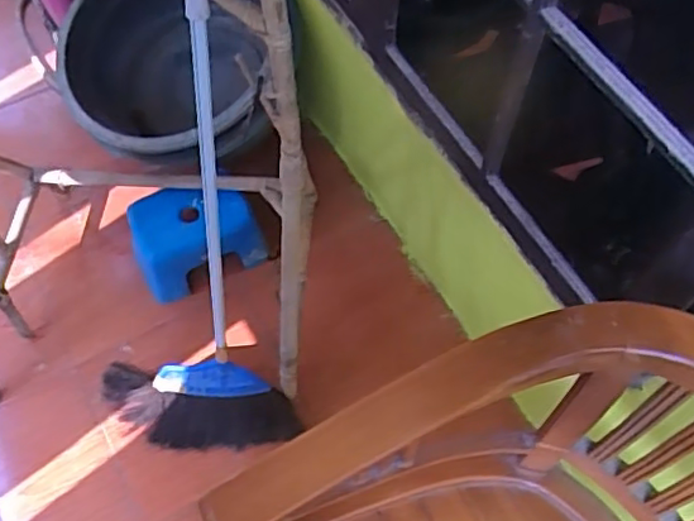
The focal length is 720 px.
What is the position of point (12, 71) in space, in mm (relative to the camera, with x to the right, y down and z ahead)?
(-990, -558, 2123)

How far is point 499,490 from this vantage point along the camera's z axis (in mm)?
1056

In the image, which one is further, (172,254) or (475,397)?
(172,254)

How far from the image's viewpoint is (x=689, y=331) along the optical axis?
0.744m

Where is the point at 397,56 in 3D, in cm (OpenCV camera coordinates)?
(9.3, -37.8, 135.4)

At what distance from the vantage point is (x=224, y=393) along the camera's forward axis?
147.3cm

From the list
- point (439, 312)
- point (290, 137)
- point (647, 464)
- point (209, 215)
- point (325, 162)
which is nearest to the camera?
point (647, 464)

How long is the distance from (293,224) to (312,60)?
73.2 centimetres

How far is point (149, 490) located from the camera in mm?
1498

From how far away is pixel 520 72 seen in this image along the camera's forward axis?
3.360ft

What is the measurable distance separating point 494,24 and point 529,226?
74.5 cm

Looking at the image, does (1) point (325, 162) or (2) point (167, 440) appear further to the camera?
(1) point (325, 162)

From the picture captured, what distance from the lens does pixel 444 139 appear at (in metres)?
1.323

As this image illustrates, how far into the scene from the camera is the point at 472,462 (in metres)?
1.062

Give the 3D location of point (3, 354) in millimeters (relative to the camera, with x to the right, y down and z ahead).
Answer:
(-788, 216, 1627)

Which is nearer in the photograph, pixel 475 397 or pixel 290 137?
pixel 475 397

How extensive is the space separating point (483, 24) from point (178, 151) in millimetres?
781

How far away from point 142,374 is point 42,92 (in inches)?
39.64

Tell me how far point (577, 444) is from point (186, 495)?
0.871m

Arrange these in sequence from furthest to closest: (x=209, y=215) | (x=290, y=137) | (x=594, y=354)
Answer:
(x=209, y=215) > (x=290, y=137) > (x=594, y=354)

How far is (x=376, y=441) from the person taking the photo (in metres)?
0.784

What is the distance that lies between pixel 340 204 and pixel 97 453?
0.812m

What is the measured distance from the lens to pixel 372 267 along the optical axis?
1.746 metres
